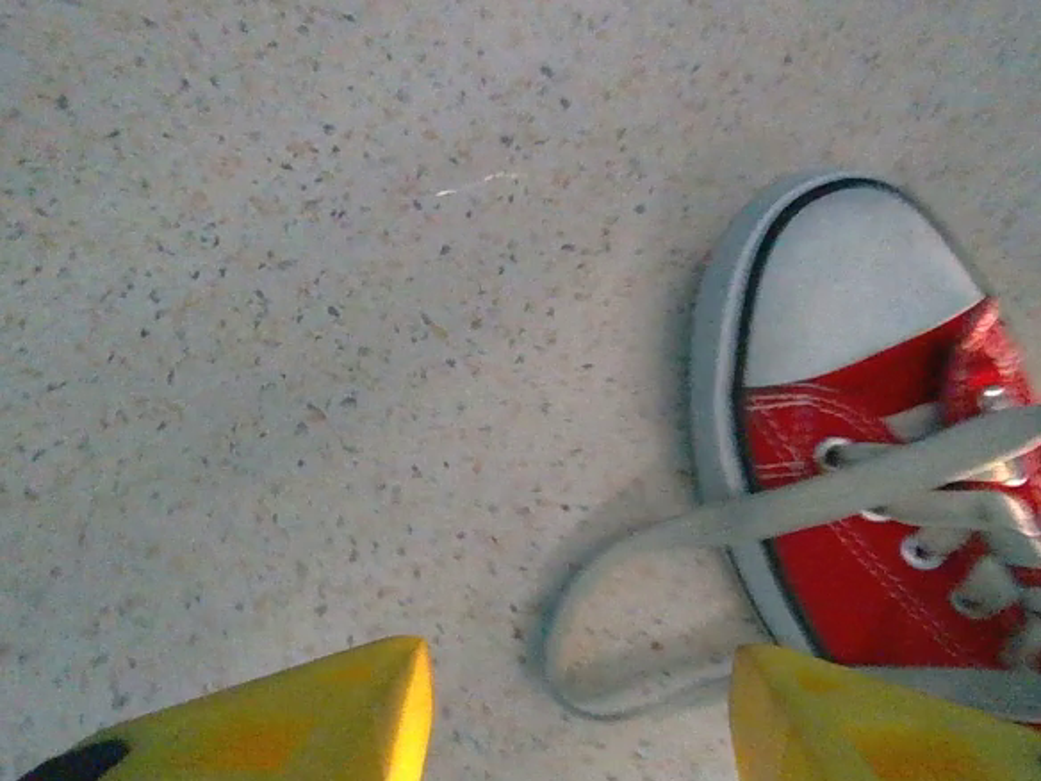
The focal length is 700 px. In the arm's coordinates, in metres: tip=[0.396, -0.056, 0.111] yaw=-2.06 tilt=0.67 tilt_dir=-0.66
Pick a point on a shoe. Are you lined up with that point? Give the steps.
Shoe: pixel (893, 507)
Going straight down, the gripper lands at: (534, 617)
Gap right in the picture ≈ 0.083 m
Gap up in the picture ≈ 0.029 m
Picture right, in the arm's axes = (cos(yaw), sin(yaw)) = (cos(-2.06), sin(-2.06)) = (-0.470, -0.883)
Picture up, in the arm's axes = (-sin(yaw), cos(yaw)) = (0.883, -0.470)
Move = gap right × picture right + gap up × picture up = 0.083 × (-0.470, -0.883) + 0.029 × (0.883, -0.470) = (-0.013, -0.087) m
Goal = tip + move = (0.396, -0.056) + (-0.013, -0.087) = (0.383, -0.143) m
Length of the move = √((-0.013)² + (-0.087)²) = 0.088 m
Lined up (within 0.02 m)? 0.088 ≥ 0.02, so no
